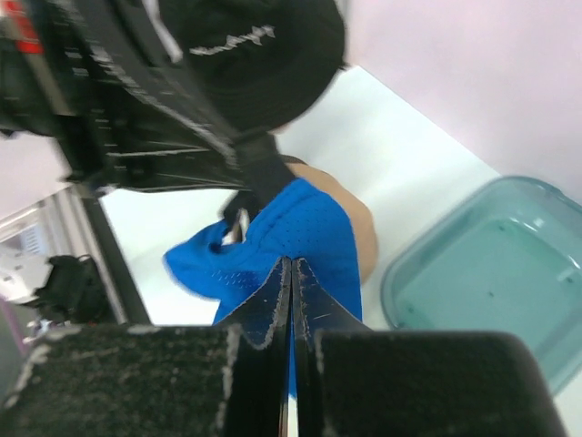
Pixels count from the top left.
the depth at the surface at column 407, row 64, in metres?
0.751
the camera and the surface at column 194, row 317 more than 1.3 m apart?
no
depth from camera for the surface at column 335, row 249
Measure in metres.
0.151
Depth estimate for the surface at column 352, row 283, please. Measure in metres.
0.155
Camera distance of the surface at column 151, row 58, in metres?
0.178
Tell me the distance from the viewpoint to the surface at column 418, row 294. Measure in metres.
0.584
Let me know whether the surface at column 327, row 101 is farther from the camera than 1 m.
no
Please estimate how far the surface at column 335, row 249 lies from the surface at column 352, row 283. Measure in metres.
0.018
